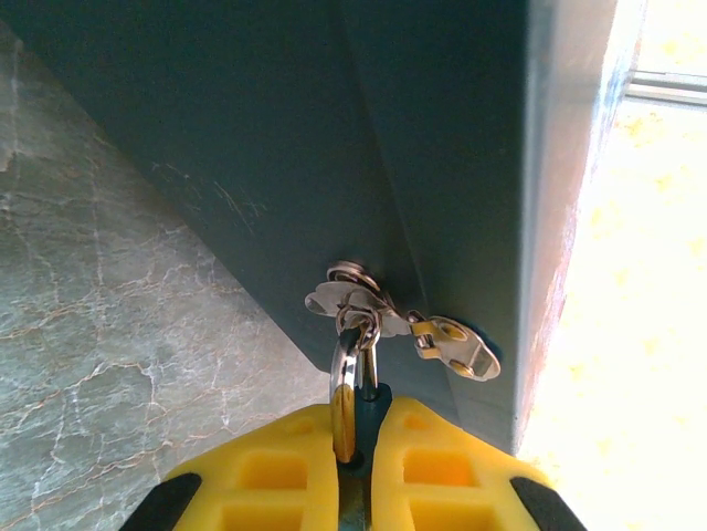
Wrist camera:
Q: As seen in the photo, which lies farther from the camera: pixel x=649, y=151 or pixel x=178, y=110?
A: Pixel x=649, y=151
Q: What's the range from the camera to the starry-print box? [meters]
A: I can't find the starry-print box in this picture.
